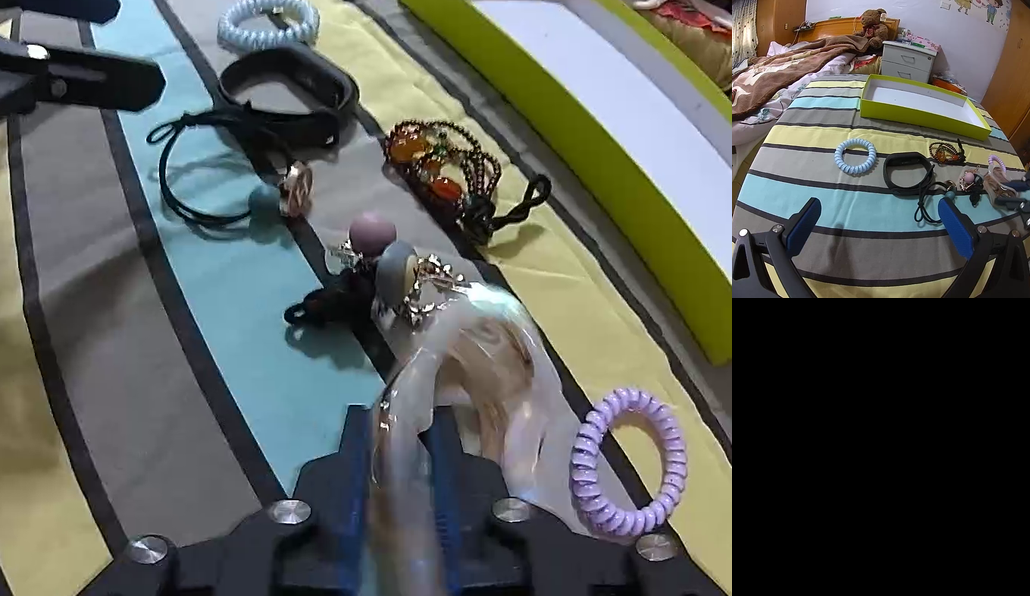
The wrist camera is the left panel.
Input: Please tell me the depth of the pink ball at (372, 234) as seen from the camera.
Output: 14 centimeters
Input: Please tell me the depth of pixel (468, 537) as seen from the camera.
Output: 7 centimeters
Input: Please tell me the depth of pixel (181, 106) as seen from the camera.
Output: 19 centimeters
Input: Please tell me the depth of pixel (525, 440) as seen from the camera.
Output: 13 centimeters
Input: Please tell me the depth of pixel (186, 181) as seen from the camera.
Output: 17 centimeters
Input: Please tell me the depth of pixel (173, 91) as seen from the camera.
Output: 19 centimeters
